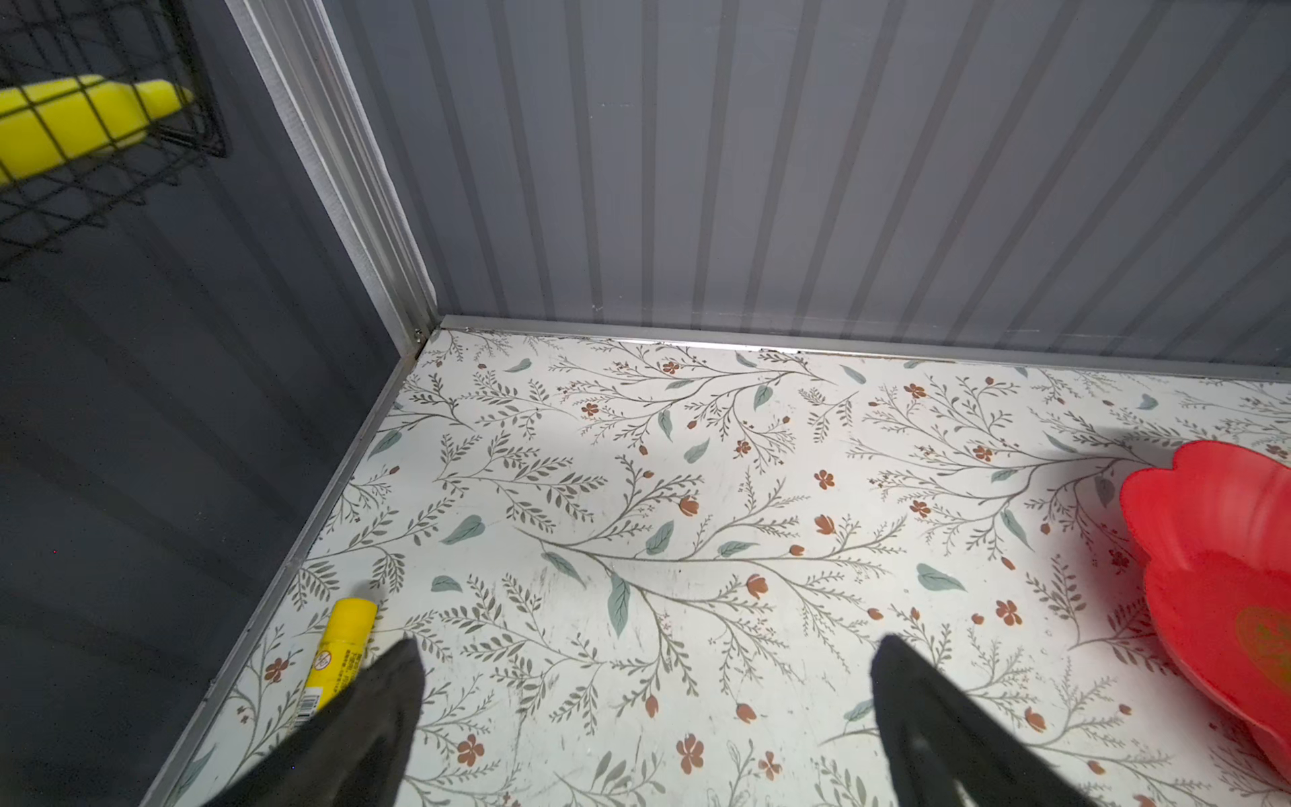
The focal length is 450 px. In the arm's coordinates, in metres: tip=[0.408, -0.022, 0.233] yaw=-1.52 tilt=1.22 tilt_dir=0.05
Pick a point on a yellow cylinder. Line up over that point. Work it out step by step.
Yellow cylinder: at (343, 643)
Spot straight below the gripper: (645, 788)
Offset right in the image ≈ -0.184 m
Offset up in the image ≈ 0.065 m
Image right, in the arm's axes = (cos(yaw), sin(yaw)) = (cos(-1.52), sin(-1.52)) = (0.051, -0.999)
Image up, in the arm's axes = (-sin(yaw), cos(yaw)) = (0.999, 0.051)
Move = offset right × image right + offset up × image up = -0.184 × (0.051, -0.999) + 0.065 × (0.999, 0.051) = (0.056, 0.187) m
Goal = tip + move = (0.408, -0.022) + (0.056, 0.187) = (0.464, 0.165) m
Distance to move = √(0.056² + 0.187²) = 0.195 m
Lined up before moving (within 0.02 m)? 0.195 ≥ 0.02, so no
